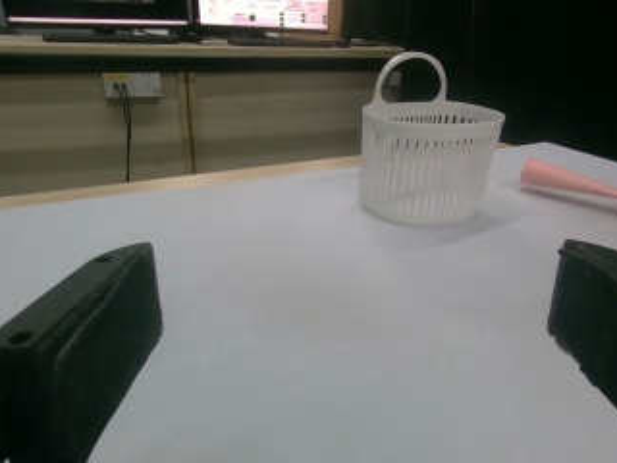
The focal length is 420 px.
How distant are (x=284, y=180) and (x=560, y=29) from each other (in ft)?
3.48

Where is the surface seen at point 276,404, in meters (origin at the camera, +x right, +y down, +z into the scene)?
(-0.015, 0.084, 0.202)

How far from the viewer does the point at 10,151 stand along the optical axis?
1.25 meters

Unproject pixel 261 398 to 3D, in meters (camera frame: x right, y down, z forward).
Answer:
(-0.023, 0.082, 0.205)

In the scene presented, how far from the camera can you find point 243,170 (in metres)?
0.55

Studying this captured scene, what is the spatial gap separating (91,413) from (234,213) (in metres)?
0.32

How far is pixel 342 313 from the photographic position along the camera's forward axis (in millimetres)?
265

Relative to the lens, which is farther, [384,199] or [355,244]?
[384,199]

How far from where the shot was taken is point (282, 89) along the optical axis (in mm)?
1541

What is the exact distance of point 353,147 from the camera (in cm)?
177.4

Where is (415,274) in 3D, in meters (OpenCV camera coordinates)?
(0.079, 0.032, 0.308)

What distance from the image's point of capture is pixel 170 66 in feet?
4.36

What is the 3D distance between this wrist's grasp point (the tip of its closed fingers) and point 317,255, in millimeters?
213

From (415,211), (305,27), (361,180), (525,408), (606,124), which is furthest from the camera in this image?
(305,27)

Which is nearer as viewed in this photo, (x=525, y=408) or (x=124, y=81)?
(x=525, y=408)

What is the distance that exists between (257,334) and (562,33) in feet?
4.11

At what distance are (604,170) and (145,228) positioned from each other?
1.887 feet

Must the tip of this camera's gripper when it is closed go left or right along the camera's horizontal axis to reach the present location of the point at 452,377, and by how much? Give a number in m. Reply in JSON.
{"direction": "right", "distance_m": 0.065}

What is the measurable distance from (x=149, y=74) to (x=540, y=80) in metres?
1.17

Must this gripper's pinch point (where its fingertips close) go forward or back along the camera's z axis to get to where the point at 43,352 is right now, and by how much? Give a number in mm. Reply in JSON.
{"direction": "back", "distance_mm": 55}

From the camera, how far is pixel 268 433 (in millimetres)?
188

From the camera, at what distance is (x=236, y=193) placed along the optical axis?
0.42m

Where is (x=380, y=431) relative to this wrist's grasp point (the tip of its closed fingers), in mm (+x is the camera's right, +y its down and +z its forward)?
(22, 84, 77)

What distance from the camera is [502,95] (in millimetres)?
1329

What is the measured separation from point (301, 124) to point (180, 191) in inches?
50.08

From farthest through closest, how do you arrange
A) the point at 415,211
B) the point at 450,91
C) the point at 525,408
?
the point at 450,91, the point at 415,211, the point at 525,408

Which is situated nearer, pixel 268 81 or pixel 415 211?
pixel 415 211
